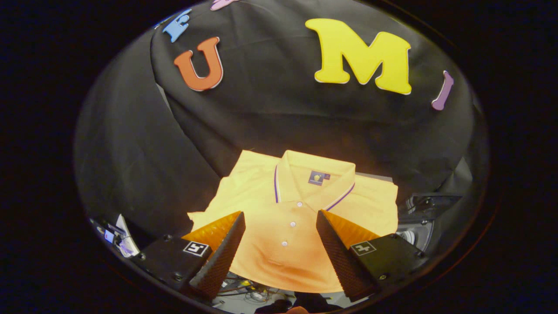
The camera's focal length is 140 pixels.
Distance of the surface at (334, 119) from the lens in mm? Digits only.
605
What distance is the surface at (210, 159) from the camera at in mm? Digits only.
1124
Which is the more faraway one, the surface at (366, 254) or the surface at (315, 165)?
surface at (315, 165)
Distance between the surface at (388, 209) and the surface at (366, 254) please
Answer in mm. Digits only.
223
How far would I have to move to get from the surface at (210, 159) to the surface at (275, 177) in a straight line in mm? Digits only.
1035
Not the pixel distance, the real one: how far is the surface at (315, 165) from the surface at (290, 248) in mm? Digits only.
189
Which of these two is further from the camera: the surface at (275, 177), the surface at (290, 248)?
surface at (275, 177)
